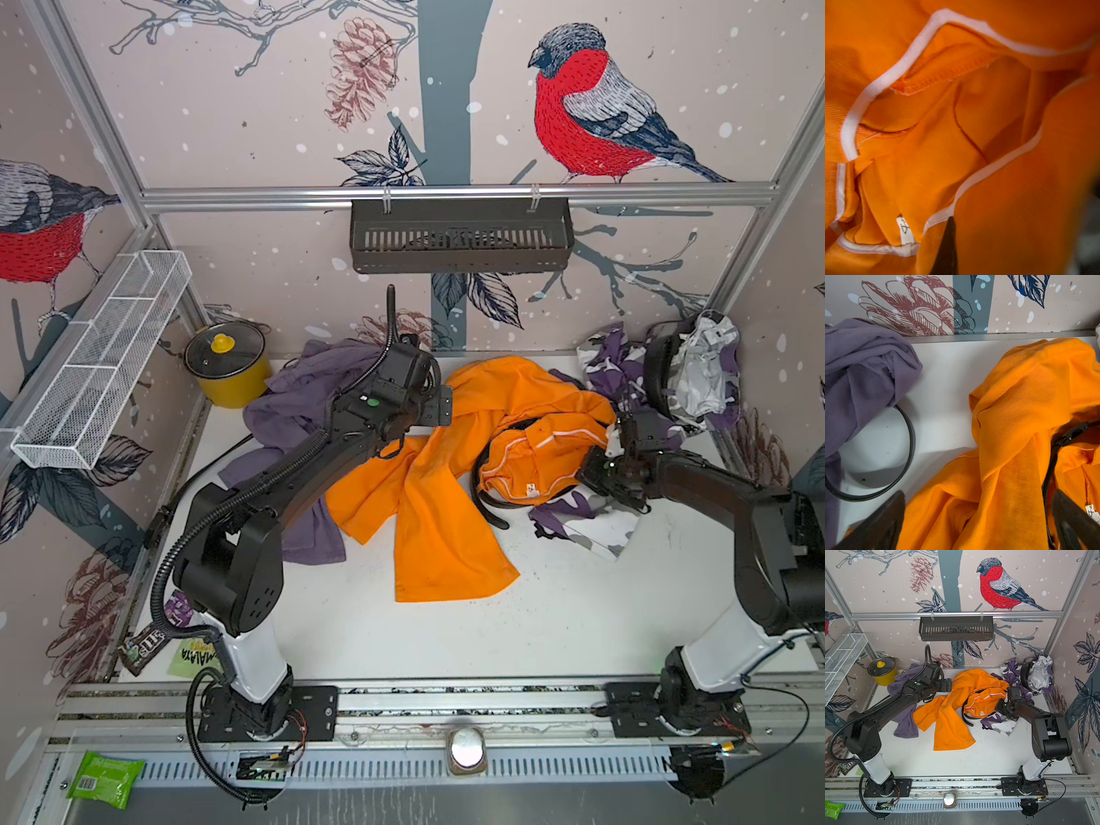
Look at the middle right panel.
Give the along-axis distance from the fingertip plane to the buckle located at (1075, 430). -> 14.8 centimeters
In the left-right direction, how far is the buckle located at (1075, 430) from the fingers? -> Right 15.9 centimeters
